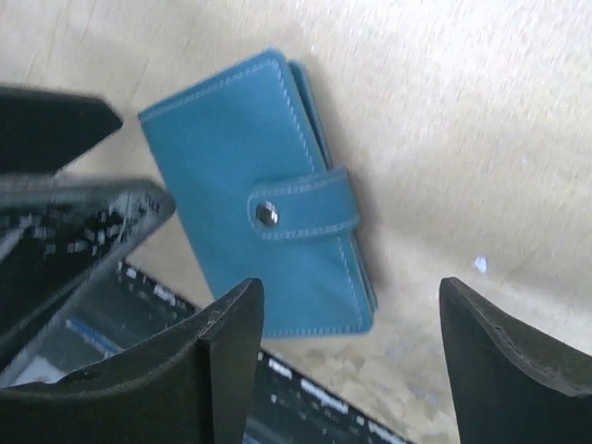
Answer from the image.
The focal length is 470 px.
> how far between the spot at 538,149 and the spot at 157,177
Answer in mm. Reply in plain English.
Somewhere around 163 millimetres.
> Can you see whether the spot at 147,310 or the spot at 156,433 is farther from the camera? Reply in plain English.
That would be the spot at 147,310.
> Tell me how far into the scene the spot at 327,431 sits, measured from the camera. Answer in mm. Reply in plain English.
227 millimetres, roughly.
> Guess how far the spot at 541,227 is from the lens. Answer in mm. Reply in plain English.
Roughly 146 millimetres.
> Depth of the spot at 538,149 from the viewer (mm)? Reply in plain English.
Approximately 139 millimetres.
> Quick one: depth of the spot at 157,177 (mm)? Reply in plain English.
The spot at 157,177 sits about 225 millimetres away.
> How far is the spot at 280,163 from the spot at 327,431 (mm)? Reply in plain English.
approx 139 millimetres
> distance the spot at 541,227 and the spot at 147,310
Answer in mm. Reply in plain English.
Straight line: 203 millimetres.
